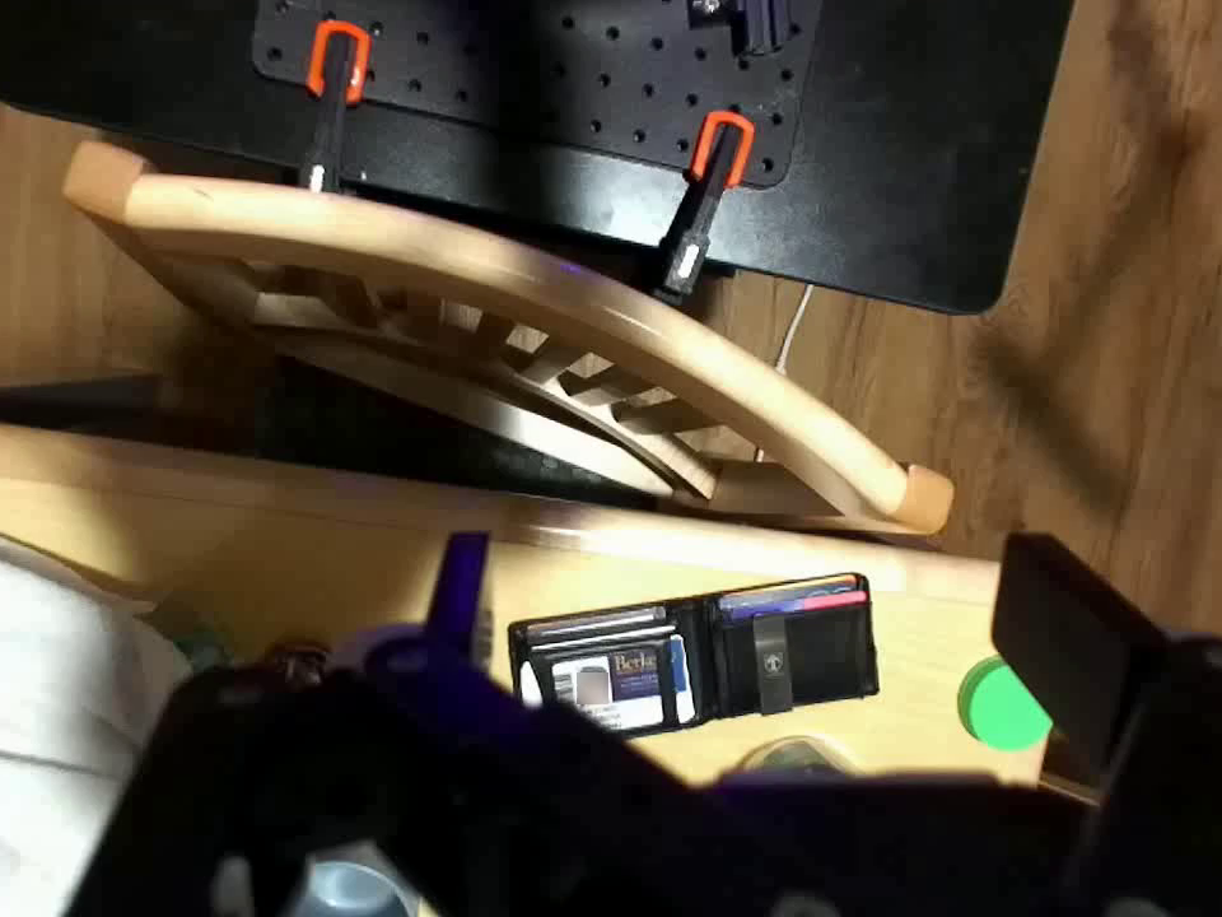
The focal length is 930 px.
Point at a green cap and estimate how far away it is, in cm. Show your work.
Location: (1003, 717)
Opposite edges: (968, 672), (1027, 748)
Apparent span = √((1027 − 968)² + (748 − 672)²) = 96 px
True span ≈ 6.4 cm
Depth = focal length × true span / apparent span = 930 × 6.4 / 96 = 62.0 cm
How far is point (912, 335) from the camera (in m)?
1.457
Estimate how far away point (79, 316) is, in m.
1.225
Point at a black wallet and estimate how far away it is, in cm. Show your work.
Location: (676, 664)
Opposite edges: (686, 599), (704, 722)
Apparent span = √((704 − 686)² + (722 − 599)²) = 124 px
True span ≈ 8.1 cm
Depth = focal length × true span / apparent span = 930 × 8.1 / 124 = 60.8 cm
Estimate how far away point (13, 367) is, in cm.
122.7
